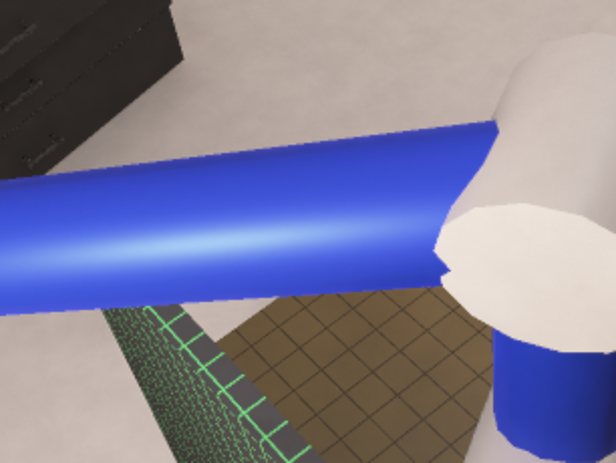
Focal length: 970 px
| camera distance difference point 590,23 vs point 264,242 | 1784 mm |
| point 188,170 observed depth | 448 mm |
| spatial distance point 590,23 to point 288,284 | 1940 mm |
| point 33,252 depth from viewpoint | 455 mm |
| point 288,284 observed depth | 439 mm |
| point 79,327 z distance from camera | 1844 mm |
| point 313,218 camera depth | 420 mm |
